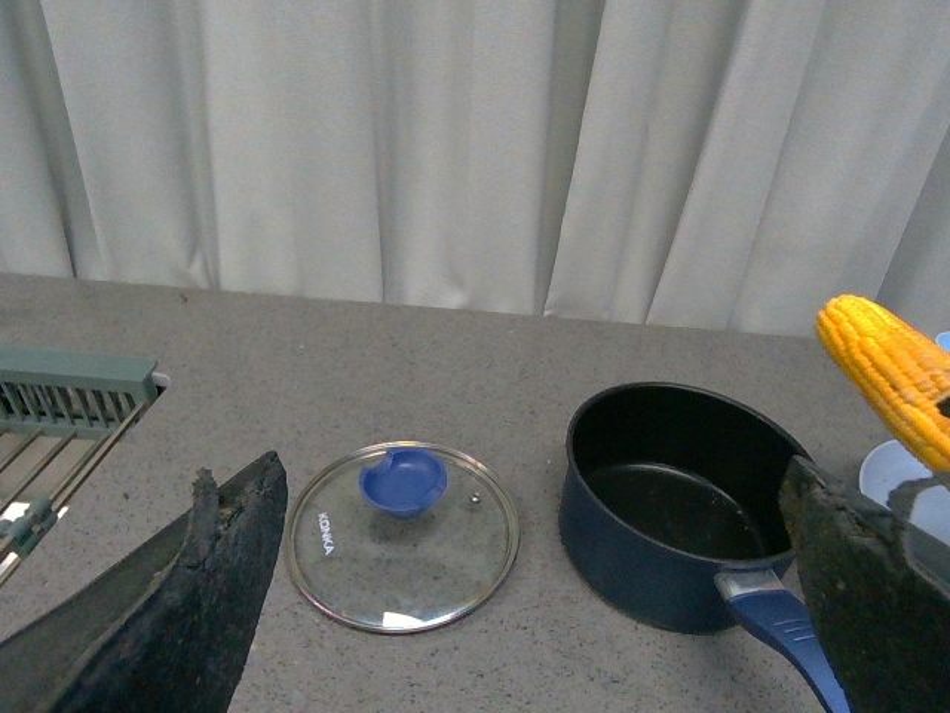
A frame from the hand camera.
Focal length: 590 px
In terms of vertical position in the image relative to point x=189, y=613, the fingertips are further up.
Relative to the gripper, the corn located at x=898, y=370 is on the right.
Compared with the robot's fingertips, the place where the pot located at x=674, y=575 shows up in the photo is lower.
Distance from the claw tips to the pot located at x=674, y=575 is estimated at 0.290 m.
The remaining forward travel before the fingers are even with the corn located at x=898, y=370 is 0.191 m.
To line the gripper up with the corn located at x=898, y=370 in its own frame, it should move 0.217 m to the right and 0.092 m down.
